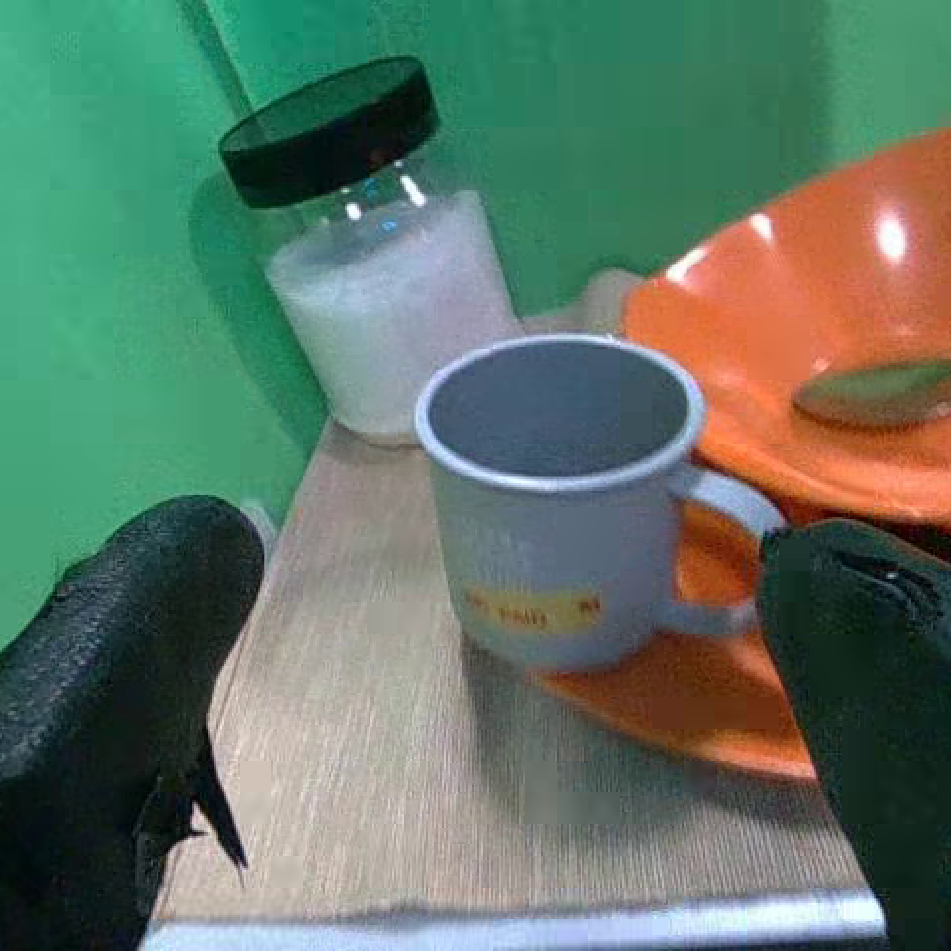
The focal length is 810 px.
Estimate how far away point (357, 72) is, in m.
0.360
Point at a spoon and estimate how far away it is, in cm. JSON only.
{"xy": [908, 391], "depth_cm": 29.2}
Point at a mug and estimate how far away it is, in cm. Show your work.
Location: (559, 436)
Edges: (571, 336), (635, 648)
Apparent size = sqrt((635 - 571)^2 + (648 - 336)^2) = 318 px
Actual size: about 9.8 cm
Depth = focal length * actual size / apparent size = 810 * 9.8 / 318 = 25.0 cm
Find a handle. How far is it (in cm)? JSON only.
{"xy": [692, 484], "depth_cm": 20.4}
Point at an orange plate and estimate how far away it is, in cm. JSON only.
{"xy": [926, 248], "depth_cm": 30.9}
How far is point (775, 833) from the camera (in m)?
0.209
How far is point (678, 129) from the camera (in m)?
0.397
